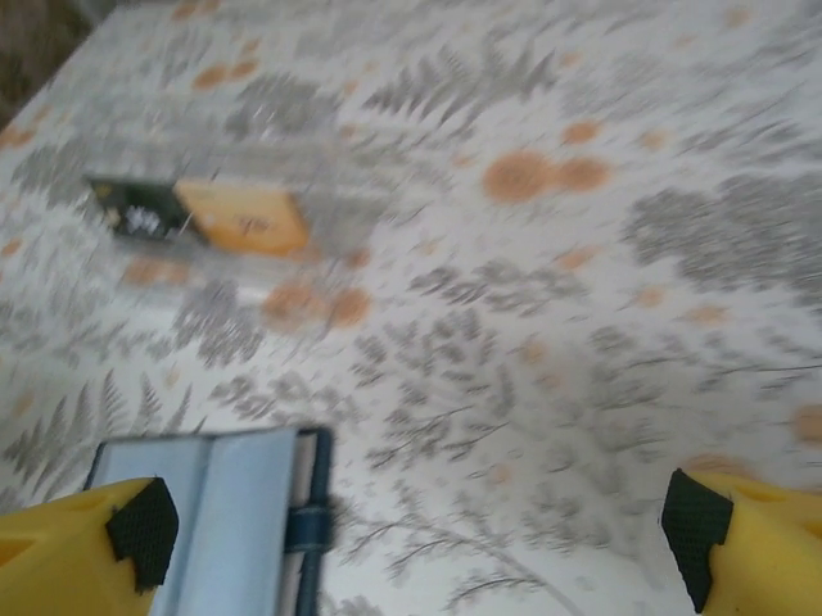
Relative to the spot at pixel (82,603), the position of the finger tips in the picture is higher.
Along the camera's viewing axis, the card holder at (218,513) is 262 millimeters out.
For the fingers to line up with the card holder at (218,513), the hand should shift 103 millimeters left.
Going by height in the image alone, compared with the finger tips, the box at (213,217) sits higher.
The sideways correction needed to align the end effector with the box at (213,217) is 125 millimeters left.
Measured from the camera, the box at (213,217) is 313 millimeters away.
